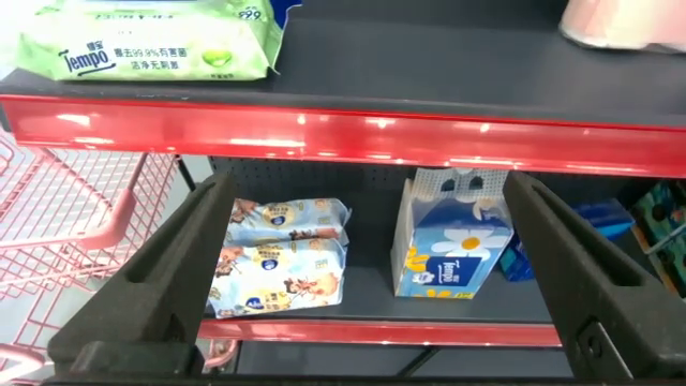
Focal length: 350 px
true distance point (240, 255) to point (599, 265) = 20.4 inches
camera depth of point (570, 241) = 3.6 inches
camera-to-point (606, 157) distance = 10.7 inches
